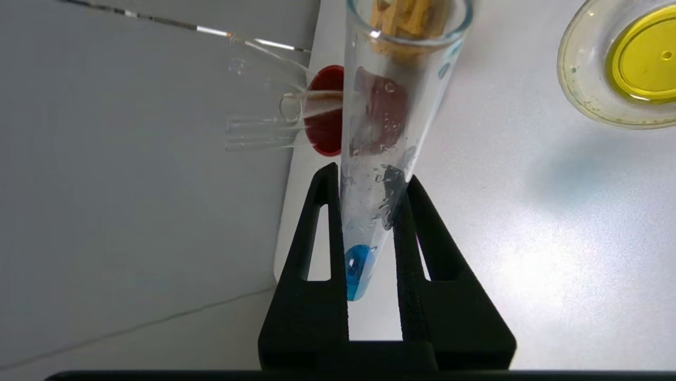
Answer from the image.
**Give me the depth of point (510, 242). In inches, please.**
about 11.2 inches

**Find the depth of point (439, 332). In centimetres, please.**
about 6.9 centimetres

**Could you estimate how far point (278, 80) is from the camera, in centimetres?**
about 47.3 centimetres

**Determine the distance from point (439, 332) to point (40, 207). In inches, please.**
about 17.7 inches

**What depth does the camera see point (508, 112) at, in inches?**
about 11.0 inches

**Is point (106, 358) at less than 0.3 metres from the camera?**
no

